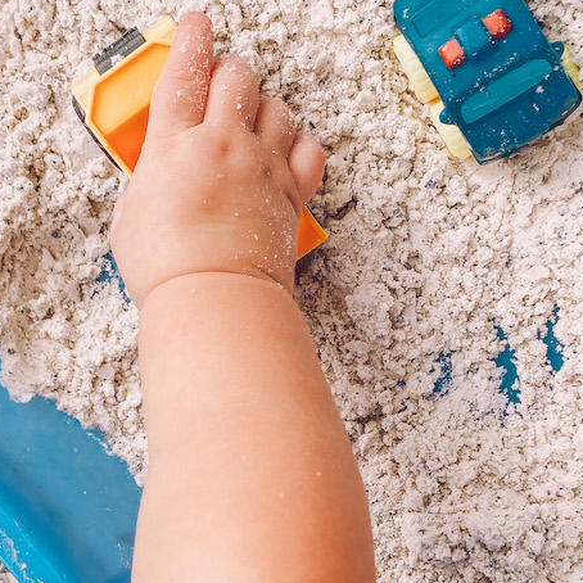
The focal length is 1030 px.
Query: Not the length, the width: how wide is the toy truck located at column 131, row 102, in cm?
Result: 5
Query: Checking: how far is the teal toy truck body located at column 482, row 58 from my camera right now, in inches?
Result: 15
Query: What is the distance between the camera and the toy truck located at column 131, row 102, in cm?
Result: 38
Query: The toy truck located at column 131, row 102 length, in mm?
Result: 106
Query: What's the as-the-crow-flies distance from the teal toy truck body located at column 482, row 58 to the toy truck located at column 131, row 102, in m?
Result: 0.13
